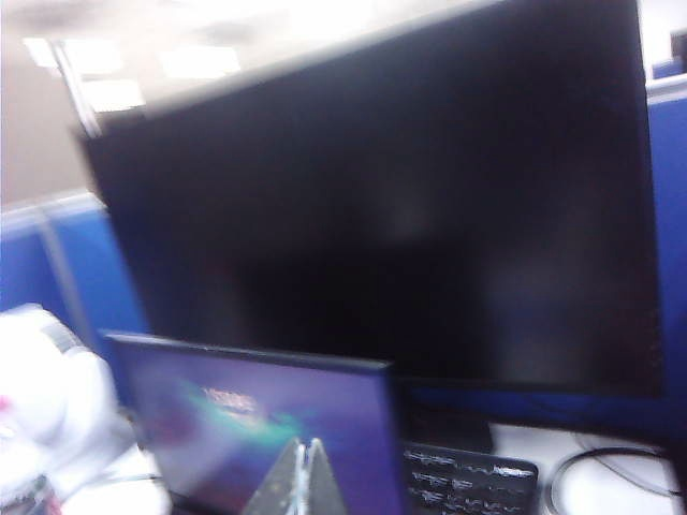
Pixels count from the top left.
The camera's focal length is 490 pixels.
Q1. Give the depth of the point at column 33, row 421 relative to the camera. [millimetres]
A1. 688mm

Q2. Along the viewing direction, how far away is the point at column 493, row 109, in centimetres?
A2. 40.1cm

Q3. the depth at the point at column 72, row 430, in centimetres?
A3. 73.3cm

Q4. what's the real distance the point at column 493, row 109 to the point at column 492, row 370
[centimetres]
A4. 25.1cm

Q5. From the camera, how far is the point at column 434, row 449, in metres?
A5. 0.576m

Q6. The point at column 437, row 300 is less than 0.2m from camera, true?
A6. No

